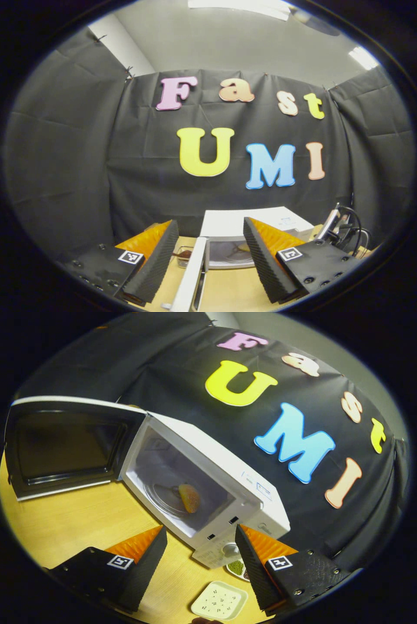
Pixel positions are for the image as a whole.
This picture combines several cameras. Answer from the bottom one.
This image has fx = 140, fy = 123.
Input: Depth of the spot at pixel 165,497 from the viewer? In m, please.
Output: About 0.381 m from the camera.
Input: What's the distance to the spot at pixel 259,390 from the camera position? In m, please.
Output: Its depth is about 0.542 m.
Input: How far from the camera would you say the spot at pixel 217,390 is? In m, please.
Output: It's 0.589 m away.
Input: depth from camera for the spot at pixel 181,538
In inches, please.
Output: Roughly 12.4 in.
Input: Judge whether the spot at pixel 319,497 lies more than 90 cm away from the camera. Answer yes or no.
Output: no
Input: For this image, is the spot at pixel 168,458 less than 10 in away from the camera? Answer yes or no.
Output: no
